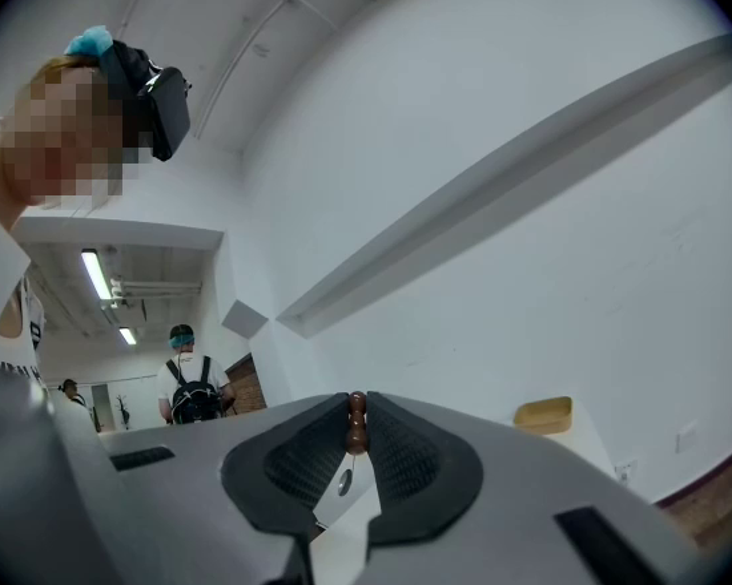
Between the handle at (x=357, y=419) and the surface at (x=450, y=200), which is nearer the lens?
handle at (x=357, y=419)
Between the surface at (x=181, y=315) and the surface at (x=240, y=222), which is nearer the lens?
surface at (x=240, y=222)
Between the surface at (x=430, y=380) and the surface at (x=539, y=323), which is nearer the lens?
surface at (x=539, y=323)
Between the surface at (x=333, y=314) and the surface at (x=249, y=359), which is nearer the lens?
surface at (x=333, y=314)
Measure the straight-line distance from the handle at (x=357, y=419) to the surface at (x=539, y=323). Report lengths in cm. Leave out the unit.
66.0
